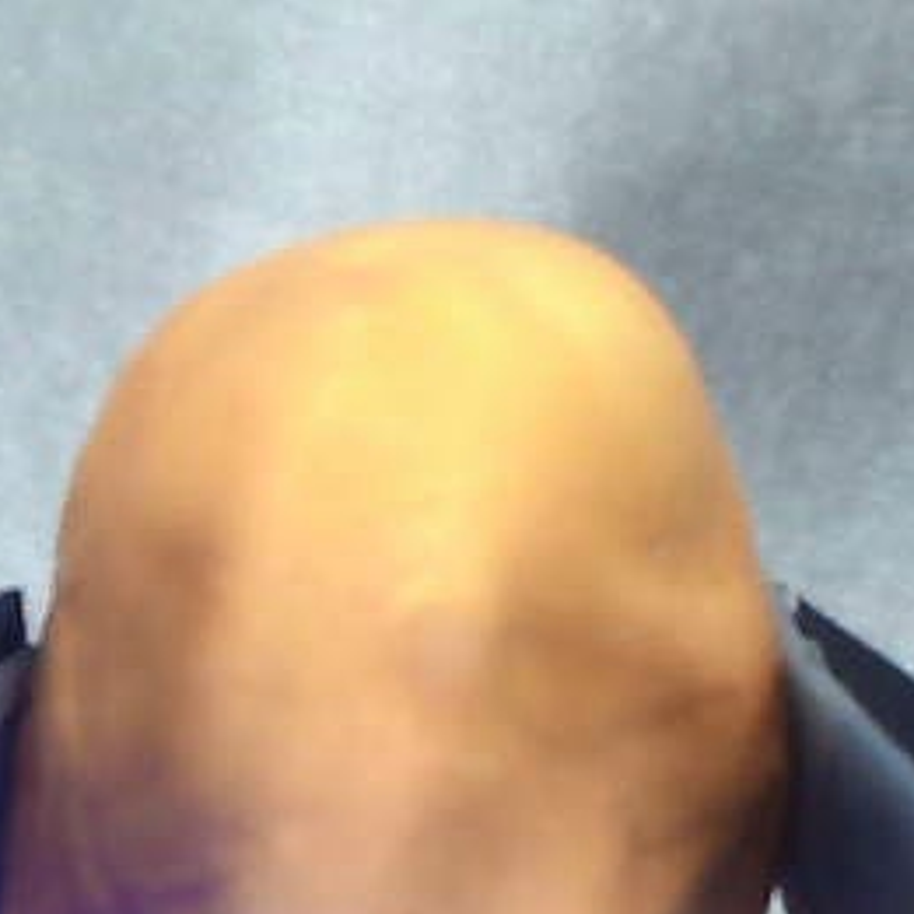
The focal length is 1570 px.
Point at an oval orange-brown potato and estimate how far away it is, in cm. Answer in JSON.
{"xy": [404, 744], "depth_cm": 10.0}
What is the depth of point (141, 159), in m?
0.274
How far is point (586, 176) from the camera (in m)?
0.268
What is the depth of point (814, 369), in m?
0.263
